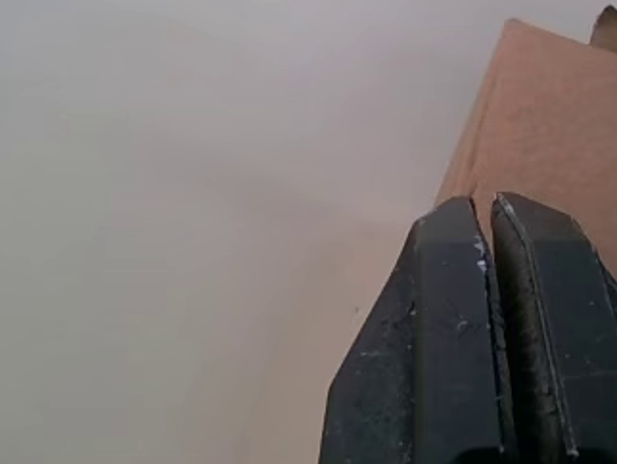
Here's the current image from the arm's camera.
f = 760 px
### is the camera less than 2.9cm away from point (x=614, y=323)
Nope.

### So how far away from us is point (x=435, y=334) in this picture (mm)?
66mm.

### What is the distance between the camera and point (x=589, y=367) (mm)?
61mm.

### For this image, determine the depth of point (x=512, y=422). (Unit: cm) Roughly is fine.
6cm.

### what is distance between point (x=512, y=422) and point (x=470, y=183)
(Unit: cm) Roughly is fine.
6cm.

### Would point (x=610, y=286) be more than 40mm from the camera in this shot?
Yep.

